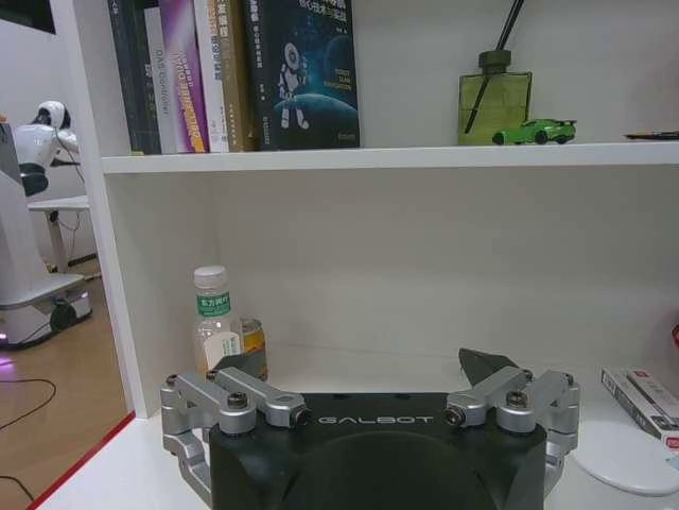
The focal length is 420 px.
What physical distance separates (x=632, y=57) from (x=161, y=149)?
61.8 centimetres

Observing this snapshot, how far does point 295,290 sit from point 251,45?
1.308ft

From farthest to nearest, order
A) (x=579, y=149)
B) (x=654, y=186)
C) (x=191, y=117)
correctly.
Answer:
(x=654, y=186) → (x=191, y=117) → (x=579, y=149)

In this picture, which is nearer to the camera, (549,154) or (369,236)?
(549,154)

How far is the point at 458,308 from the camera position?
26.38 inches

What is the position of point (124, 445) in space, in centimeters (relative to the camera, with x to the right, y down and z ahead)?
(-26.7, 22.8, 50.8)

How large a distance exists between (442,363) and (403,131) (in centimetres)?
37.0

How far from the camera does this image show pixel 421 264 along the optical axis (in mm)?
664

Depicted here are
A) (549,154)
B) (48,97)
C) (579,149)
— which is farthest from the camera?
(48,97)

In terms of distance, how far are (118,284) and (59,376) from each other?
2107 millimetres

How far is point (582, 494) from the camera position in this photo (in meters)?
0.423

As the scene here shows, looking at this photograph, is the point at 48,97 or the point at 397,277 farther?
the point at 48,97

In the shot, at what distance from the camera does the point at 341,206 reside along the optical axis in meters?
0.669

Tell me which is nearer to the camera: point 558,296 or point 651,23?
point 651,23

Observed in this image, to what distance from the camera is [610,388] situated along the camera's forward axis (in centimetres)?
58.3

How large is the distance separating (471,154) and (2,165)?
2.818 m

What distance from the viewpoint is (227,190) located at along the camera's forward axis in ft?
2.309

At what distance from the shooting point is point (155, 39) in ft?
1.624

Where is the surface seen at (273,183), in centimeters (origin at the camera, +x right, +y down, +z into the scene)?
(-11.2, -12.6, 68.3)

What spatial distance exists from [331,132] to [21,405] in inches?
84.86

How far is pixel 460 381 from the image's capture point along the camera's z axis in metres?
0.622

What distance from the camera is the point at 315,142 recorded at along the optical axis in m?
0.531

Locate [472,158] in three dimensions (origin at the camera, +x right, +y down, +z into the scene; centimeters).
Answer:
(11.8, -9.1, 37.5)
